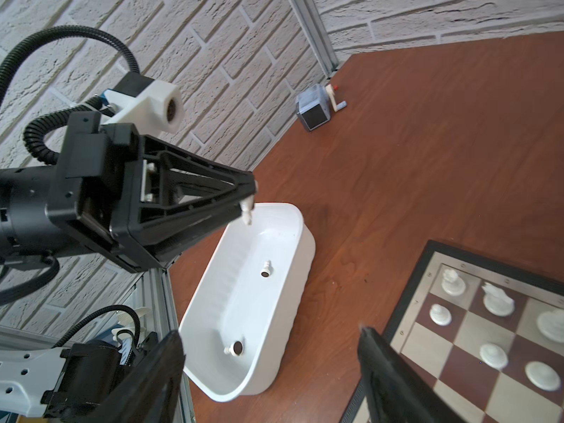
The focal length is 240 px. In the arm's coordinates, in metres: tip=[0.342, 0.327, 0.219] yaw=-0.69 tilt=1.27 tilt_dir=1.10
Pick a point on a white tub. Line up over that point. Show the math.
White tub: at (306, 234)
Going straight down, the gripper lands at: (400, 393)
Offset right in the image: about -0.053 m
Offset up in the image: about 0.168 m
Image right, in the arm's axes = (cos(yaw), sin(yaw)) = (cos(-0.69), sin(-0.69)) = (0.771, -0.637)
Image up, in the arm's axes = (-sin(yaw), cos(yaw)) = (0.637, 0.771)
Move = offset right * image right + offset up * image up = -0.053 * (0.771, -0.637) + 0.168 * (0.637, 0.771) = (0.066, 0.163) m
New position = tip + move = (0.342, 0.327) + (0.066, 0.163) = (0.408, 0.490) m
Length of the move = sqrt(0.066^2 + 0.163^2) = 0.176 m
Lined up already (within 0.02 m)? 0.176 >= 0.02, so no
